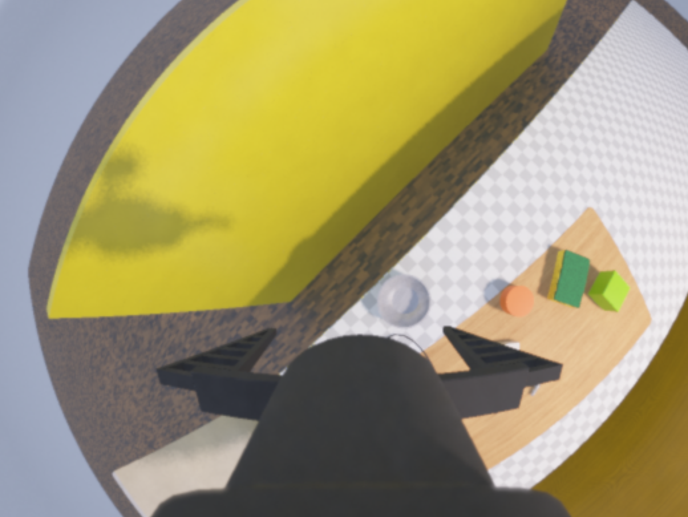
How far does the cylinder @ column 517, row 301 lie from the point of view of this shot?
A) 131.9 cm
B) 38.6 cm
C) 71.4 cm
B
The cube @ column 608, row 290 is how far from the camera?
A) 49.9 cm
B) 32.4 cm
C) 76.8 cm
B
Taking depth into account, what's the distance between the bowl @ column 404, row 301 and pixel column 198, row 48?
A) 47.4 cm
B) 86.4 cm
A
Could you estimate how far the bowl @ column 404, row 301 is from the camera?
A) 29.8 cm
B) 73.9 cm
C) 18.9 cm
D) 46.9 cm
D
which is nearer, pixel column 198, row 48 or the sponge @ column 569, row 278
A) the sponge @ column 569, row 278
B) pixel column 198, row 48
B
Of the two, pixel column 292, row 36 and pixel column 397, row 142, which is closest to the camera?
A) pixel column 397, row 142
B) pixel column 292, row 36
B
